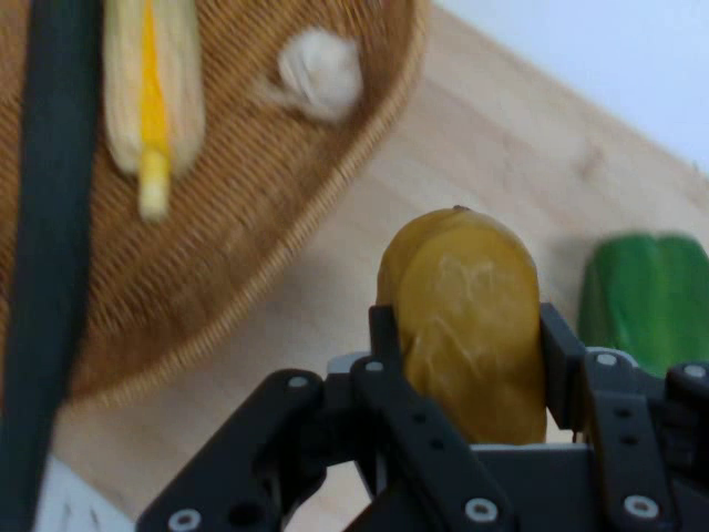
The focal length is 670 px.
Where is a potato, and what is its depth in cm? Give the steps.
Position in the image: (471, 323)
Opposite edges: (398, 330), (539, 322)
Apparent span = sqrt((539 - 398)^2 + (330 - 322)^2) = 141 px
True span ≈ 3.7 cm
Depth = focal length * true span / apparent span = 670 * 3.7 / 141 = 17.6 cm
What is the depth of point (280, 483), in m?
0.129
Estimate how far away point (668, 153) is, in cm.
40.4
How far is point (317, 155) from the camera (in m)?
0.409
